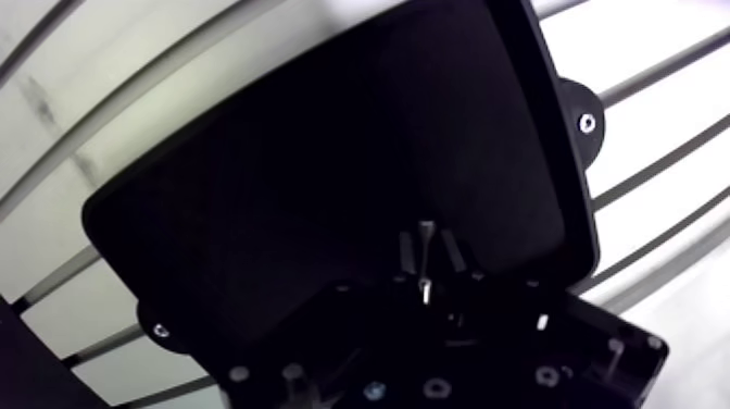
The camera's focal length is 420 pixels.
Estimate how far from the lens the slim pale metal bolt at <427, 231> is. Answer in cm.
The camera is 17.0 cm from the slim pale metal bolt at <427, 231>.
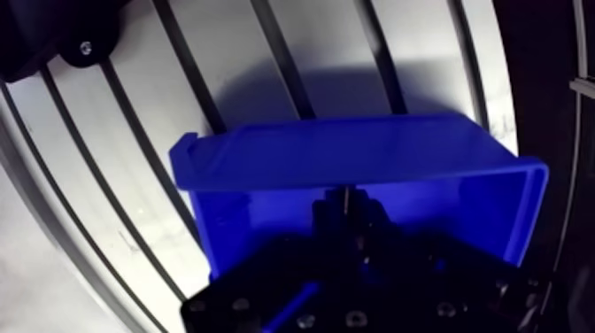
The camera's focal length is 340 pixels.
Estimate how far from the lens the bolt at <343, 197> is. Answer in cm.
The camera is 16.5 cm from the bolt at <343, 197>.
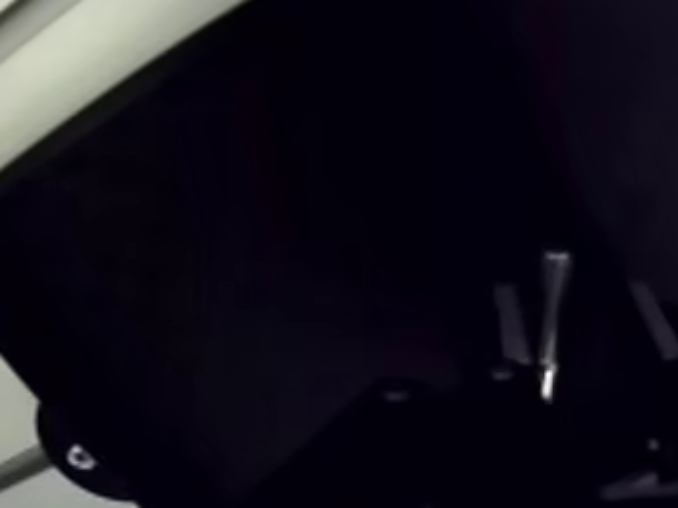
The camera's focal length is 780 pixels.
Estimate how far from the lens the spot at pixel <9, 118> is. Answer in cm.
The camera is 17.2 cm from the spot at pixel <9, 118>.
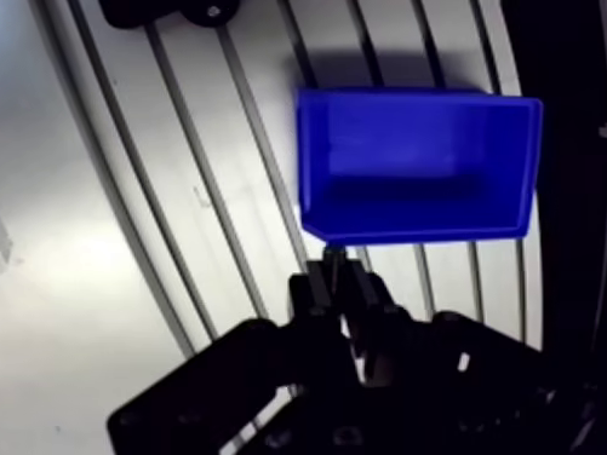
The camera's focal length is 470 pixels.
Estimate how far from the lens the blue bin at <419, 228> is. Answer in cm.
The camera is 32.1 cm from the blue bin at <419, 228>.
